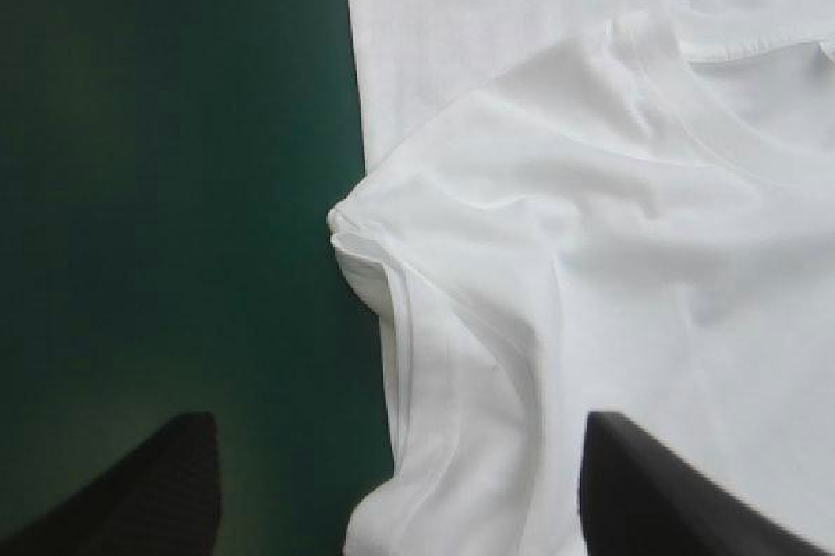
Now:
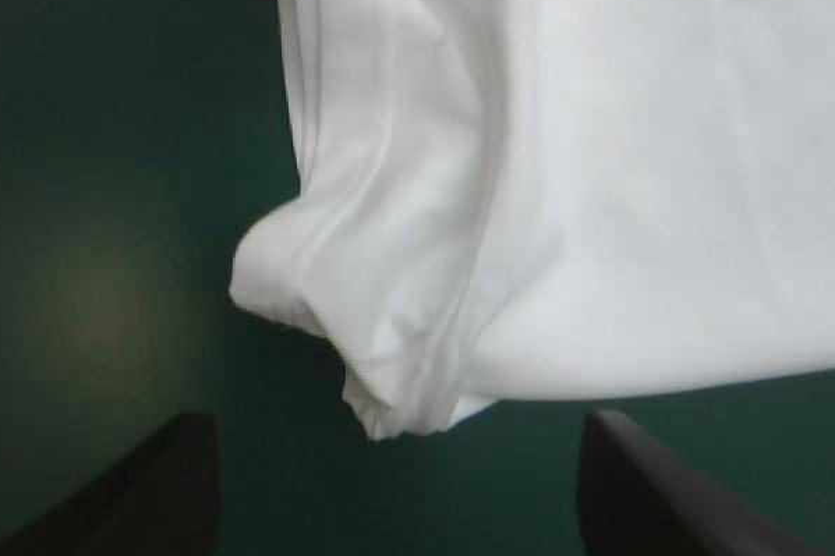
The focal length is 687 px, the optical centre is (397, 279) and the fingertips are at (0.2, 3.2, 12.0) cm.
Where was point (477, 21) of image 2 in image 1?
[518, 355]
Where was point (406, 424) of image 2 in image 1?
out of view
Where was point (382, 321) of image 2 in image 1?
out of view
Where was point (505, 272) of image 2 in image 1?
[544, 543]
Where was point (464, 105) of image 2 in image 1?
[511, 410]
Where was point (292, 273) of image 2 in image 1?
[390, 540]
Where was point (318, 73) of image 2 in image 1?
[409, 389]
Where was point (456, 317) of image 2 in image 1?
out of view
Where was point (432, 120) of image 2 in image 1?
[489, 422]
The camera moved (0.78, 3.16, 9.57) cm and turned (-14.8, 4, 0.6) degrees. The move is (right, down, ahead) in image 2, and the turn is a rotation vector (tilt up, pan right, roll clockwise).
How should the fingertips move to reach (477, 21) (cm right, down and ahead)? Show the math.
In image 1: (518, 355)
Lens distortion: small
Without the rotation = (518, 355) rotated by (14.8, -4, -0.6) degrees = (469, 176)
Parallax in y = 176 - 21 = 155 px
Pixels from centre = 176 - 279 = -103 px
Depth = (focal length * move down - pixels from centre * move ahead) / parallax = (687 * 3.16 - (-103) * 9.57) / 155 = (2170.92 - (-985.71)) / 155 = 3156.63 / 155 = 20.4 cm
Right of the camera = (x - centre x) * depth / focal length = (477 - 397) * 20.4 / 687 = 2.4 cm
Down from the camera = (y - centre y) * depth / focal length = (21 - 279) * 20.4 / 687 = -7.7 cm
From the fingertips = (right, down, depth) - fingertips = (2.4, -7.7, 20.4) - (0.2, 3.2, 12.0) = (2.2, -10.9, 8.4) cm
Between the fingers? no
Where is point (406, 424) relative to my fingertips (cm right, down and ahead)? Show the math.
In image 1: out of view, so can't triangulate
Depth ~ 20.1 cm
Right of the camera = (x - centre x) * depth / focal length = (406 - 397) * 20.1 / 687 = 0.3 cm
Down from the camera = (y - centre y) * depth / focal length = (424 - 279) * 20.1 / 687 = 4.2 cm
From the fingertips = (right, down, depth) - fingertips = (0.3, 4.2, 20.1) - (0.2, 3.2, 12.0) = (0.1, 1.0, 8.1) cm
Between the fingers? no
